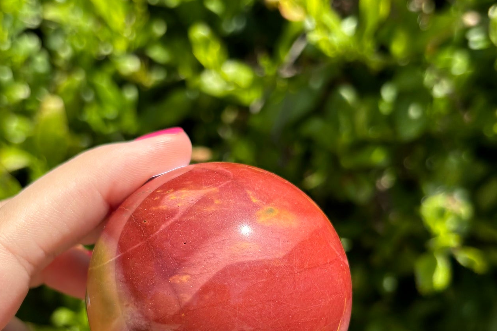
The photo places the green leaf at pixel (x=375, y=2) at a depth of 26.0cm.
